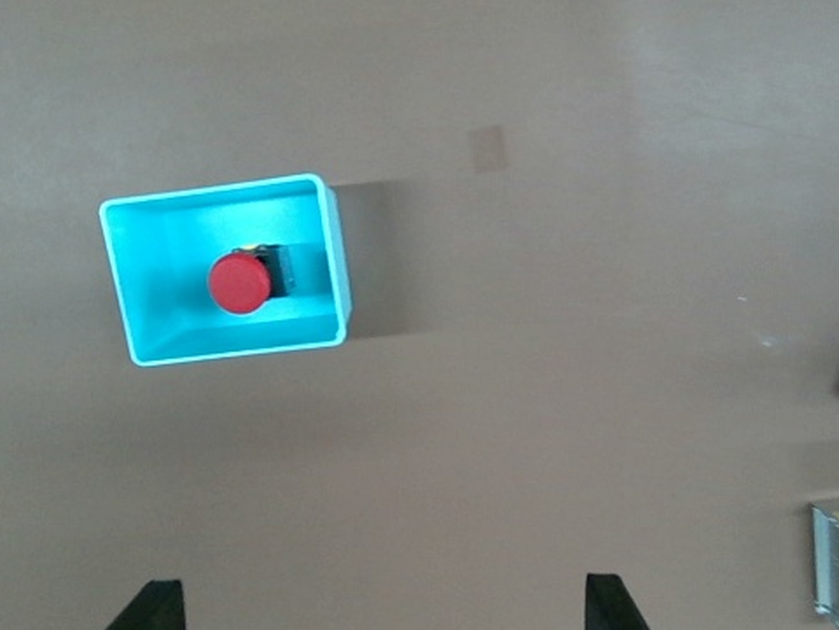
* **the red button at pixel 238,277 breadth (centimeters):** 3.8
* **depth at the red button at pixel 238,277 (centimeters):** 42.1
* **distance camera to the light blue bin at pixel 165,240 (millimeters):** 491
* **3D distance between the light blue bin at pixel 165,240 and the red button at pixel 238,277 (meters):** 0.107
